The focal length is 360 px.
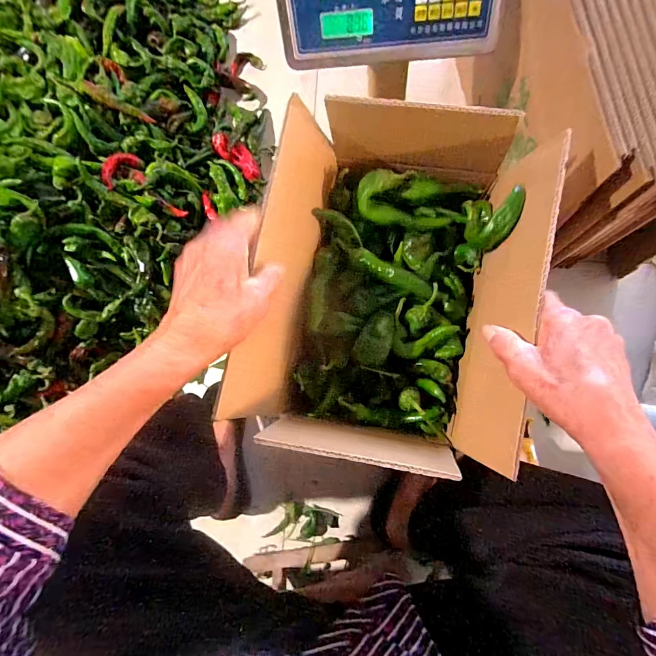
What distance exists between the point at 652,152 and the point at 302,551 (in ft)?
2.327

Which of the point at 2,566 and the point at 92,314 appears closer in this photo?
the point at 2,566

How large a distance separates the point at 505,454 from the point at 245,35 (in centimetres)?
89.0

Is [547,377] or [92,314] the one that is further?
[92,314]

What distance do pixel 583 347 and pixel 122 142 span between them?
0.723m

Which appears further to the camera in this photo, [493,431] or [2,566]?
[493,431]

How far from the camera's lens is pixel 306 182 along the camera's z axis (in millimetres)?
363

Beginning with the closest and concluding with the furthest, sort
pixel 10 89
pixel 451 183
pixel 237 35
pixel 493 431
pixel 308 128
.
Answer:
pixel 493 431 → pixel 308 128 → pixel 451 183 → pixel 10 89 → pixel 237 35

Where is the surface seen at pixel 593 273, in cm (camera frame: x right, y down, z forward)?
(47.2, -9.6, 61.5)

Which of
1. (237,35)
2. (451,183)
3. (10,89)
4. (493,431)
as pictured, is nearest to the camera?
(493,431)

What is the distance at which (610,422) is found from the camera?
0.694ft

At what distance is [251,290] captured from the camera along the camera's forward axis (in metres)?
0.284

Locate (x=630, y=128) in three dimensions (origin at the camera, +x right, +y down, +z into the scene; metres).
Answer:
(0.246, -0.161, 0.280)

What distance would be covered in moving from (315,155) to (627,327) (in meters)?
0.588

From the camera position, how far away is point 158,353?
246 millimetres

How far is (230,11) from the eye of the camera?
75.2 cm

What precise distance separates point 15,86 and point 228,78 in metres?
0.351

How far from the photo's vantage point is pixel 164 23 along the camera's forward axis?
69.4cm

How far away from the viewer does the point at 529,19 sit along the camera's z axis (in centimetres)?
36.4

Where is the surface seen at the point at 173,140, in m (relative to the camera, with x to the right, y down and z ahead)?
(-0.280, -0.345, 0.689)

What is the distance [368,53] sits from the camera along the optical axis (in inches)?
16.18

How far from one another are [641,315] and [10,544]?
79.4 cm

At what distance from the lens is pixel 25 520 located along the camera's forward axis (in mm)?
208
